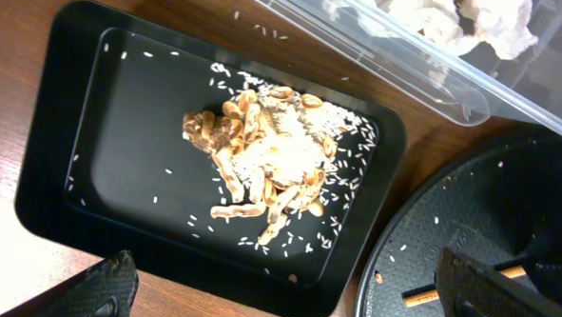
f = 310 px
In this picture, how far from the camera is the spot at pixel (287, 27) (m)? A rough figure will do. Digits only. 0.25
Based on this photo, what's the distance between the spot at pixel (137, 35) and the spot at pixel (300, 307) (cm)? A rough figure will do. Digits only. 27
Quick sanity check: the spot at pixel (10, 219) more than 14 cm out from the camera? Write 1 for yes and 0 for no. 1
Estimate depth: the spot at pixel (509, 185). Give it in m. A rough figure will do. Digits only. 0.27
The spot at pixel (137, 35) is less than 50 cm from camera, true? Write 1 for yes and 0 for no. 1
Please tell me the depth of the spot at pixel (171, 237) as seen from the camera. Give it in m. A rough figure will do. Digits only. 0.29
